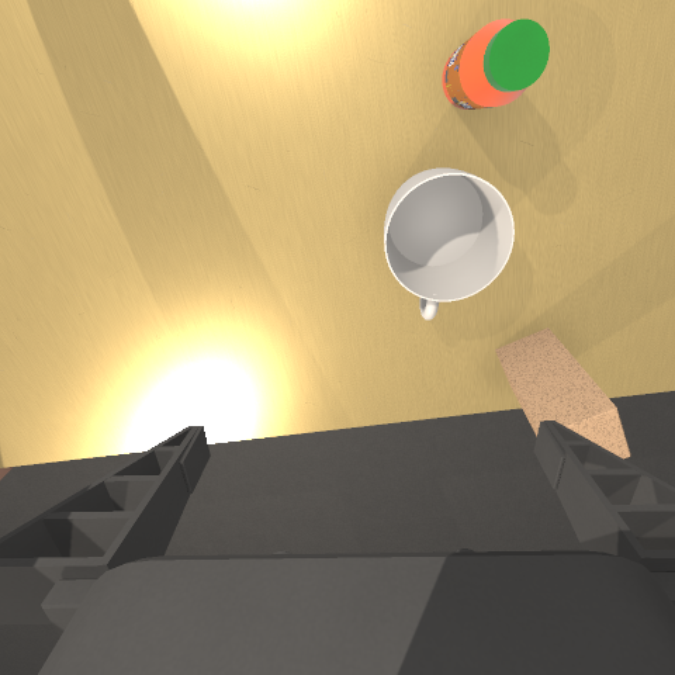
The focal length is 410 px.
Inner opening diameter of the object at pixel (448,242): 9.0 cm
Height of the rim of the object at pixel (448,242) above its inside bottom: 7.0 cm
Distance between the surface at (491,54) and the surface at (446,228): 15.8 cm
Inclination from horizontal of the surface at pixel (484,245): 85°
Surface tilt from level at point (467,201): 0°
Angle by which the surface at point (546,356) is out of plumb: 0°
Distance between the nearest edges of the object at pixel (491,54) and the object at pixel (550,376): 21.2 cm
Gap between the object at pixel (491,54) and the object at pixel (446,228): 4.0 cm
